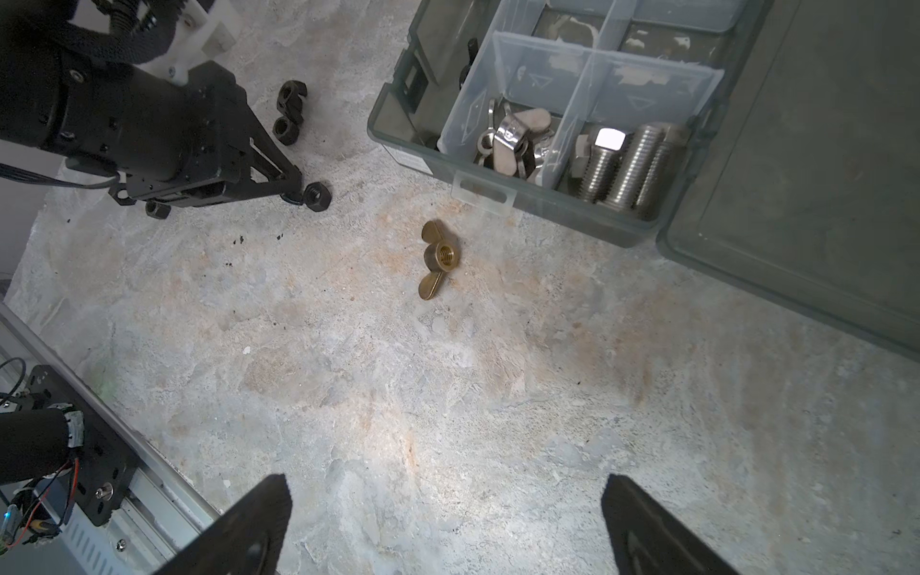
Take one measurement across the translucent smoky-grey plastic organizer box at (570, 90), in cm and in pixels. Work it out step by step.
Physical size ≈ 20.1 cm
Endpoints: (406, 48), (716, 129)
Size in pixels = √((716 − 406)² + (129 − 48)²) = 320 px
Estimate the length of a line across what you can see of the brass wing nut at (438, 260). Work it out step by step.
Physical size ≈ 2.6 cm
Endpoints: (424, 260), (459, 262)
Size in pixels = √((459 − 424)² + (262 − 260)²) = 35 px
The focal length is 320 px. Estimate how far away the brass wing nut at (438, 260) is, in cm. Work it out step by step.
Distance from the camera = focal length × physical size / size in pixels = 320 × 2.6 / 35 = 23.8 cm
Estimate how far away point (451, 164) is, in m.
0.206
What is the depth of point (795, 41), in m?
0.200
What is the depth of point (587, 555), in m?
0.203
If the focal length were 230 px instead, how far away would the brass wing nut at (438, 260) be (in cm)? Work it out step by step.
Distance from the camera = focal length × physical size / size in pixels = 230 × 2.6 / 35 = 17.1 cm
